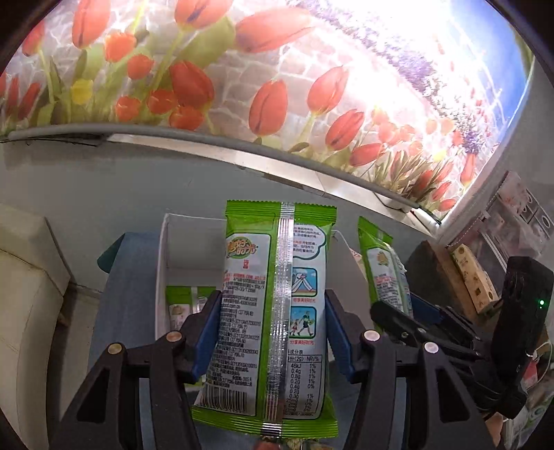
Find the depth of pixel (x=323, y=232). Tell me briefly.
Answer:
That's 132mm.
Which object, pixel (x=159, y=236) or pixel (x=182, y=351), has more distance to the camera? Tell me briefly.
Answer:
Pixel (x=159, y=236) is the more distant one.
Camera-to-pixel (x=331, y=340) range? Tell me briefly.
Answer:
About 92mm from the camera.
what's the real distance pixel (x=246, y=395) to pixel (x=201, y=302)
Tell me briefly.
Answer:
Close to 230mm.
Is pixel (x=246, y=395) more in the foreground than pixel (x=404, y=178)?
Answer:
Yes.
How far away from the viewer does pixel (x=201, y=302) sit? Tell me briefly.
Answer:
Estimated at 290mm.
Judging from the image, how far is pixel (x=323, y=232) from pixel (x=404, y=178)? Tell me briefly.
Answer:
The distance is about 474mm.
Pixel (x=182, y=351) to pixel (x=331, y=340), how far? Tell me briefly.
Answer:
Looks like 67mm.
